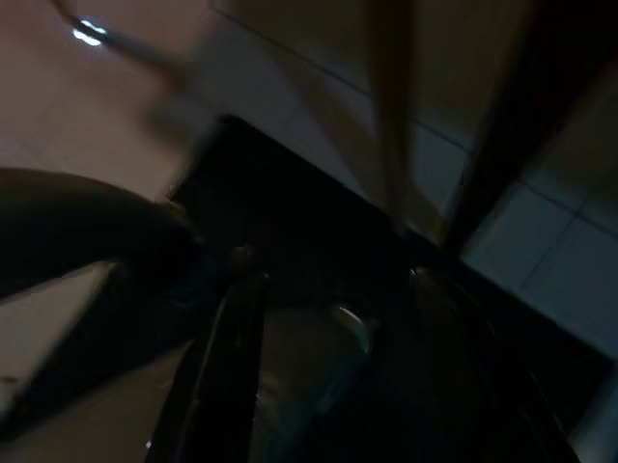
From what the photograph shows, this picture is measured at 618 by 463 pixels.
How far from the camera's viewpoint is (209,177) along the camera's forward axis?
0.88 m

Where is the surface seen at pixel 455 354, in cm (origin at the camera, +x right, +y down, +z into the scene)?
(3.0, 2.6, 7.9)

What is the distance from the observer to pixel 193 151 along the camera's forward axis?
2.993 ft

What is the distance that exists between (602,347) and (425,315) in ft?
2.25

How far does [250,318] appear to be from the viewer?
0.08 meters

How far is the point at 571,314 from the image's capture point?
2.056ft

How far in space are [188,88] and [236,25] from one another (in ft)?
0.67

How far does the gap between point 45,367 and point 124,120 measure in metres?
0.61

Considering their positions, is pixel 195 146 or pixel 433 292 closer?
pixel 433 292

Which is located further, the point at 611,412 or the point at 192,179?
the point at 192,179

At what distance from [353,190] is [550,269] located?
373mm

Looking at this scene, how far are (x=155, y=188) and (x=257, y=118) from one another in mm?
289

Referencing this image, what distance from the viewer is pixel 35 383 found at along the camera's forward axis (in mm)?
842

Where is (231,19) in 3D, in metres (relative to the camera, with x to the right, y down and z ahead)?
(-0.198, -0.535, 1.005)

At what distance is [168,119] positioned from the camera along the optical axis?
3.165 feet

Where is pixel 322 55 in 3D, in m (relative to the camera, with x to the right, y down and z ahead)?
(0.033, -0.398, 0.903)

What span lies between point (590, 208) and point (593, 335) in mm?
211

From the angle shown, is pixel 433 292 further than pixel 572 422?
No

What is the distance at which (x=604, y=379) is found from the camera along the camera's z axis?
1.938ft

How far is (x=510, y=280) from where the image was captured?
663 mm

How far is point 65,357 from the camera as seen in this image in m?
0.84

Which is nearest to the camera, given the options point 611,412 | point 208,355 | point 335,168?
point 208,355

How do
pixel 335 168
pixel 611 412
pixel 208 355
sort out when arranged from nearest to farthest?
pixel 208 355 < pixel 611 412 < pixel 335 168
